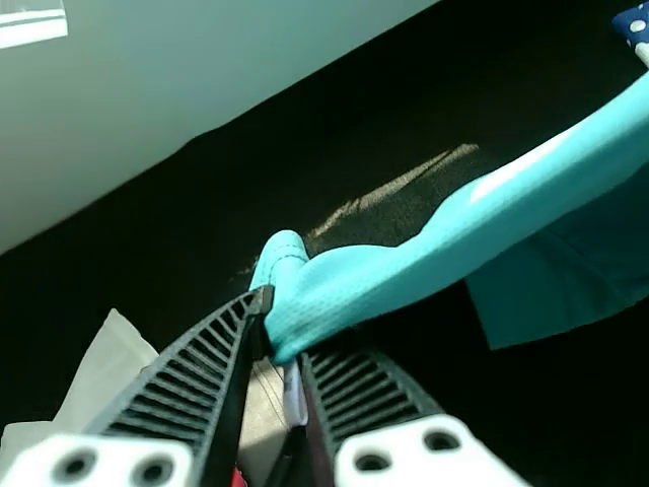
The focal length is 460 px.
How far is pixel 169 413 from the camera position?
8.6 centimetres

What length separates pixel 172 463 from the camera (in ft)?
0.238

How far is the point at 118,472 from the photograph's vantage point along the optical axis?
0.070m

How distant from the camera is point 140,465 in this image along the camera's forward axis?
72mm

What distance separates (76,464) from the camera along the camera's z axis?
0.073m

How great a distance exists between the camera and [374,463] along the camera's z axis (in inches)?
3.02

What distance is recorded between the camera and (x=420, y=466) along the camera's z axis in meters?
0.073

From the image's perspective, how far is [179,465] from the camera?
0.237 ft
